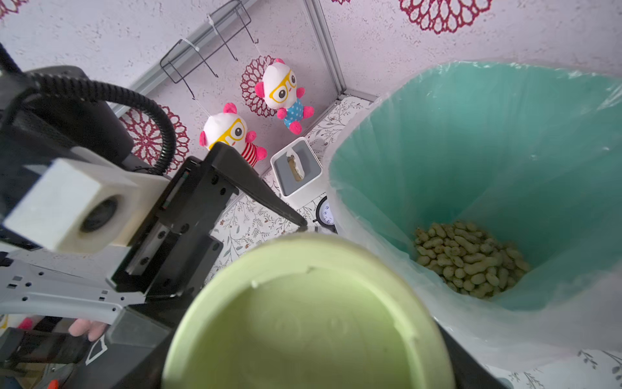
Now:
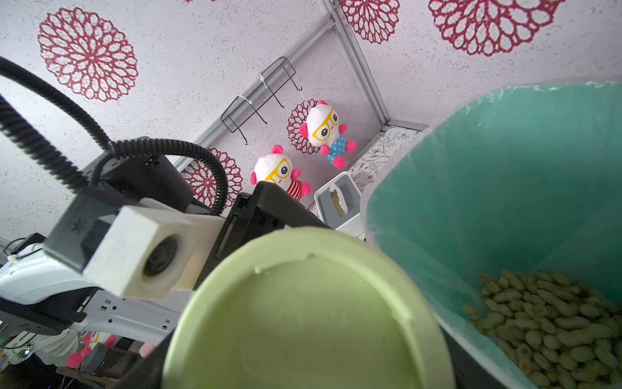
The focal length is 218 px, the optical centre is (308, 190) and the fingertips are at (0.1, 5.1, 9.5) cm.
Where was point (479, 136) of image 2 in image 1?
[427, 105]
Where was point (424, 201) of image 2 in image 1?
[377, 162]
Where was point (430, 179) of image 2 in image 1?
[384, 142]
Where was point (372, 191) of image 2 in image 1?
[334, 151]
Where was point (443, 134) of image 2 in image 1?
[399, 100]
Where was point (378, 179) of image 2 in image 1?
[338, 141]
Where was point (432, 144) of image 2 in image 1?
[389, 109]
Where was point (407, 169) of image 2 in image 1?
[366, 131]
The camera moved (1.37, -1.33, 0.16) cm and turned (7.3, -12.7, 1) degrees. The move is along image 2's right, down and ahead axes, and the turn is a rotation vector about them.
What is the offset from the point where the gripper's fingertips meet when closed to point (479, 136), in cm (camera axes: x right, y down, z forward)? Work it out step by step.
Match in image 1: (427, 105)
Lens distortion: small, but non-square pixels can throw off triangulation
Depth: about 24.4 cm
Right of the camera: about 19.3 cm
Down from the camera: about -5.6 cm
Offset = (right, down, depth) - fingertips = (19.3, -5.6, 24.4) - (0.1, 5.1, 9.5) = (19.2, -10.7, 14.9) cm
Is that point where the fingertips would close? no
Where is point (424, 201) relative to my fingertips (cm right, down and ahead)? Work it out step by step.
Match in image 1: (377, 162)
Lens distortion: small, but non-square pixels can throw off triangulation
Depth: about 26.6 cm
Right of the camera = (x - centre x) * depth / focal length = (424 - 308) * 26.6 / 218 = 14.2 cm
Down from the camera = (y - centre y) * depth / focal length = (201 - 190) * 26.6 / 218 = 1.3 cm
Offset = (right, down, depth) - fingertips = (14.2, 1.3, 26.6) - (0.1, 5.1, 9.5) = (14.1, -3.8, 17.1) cm
Is that point where the fingertips would close? no
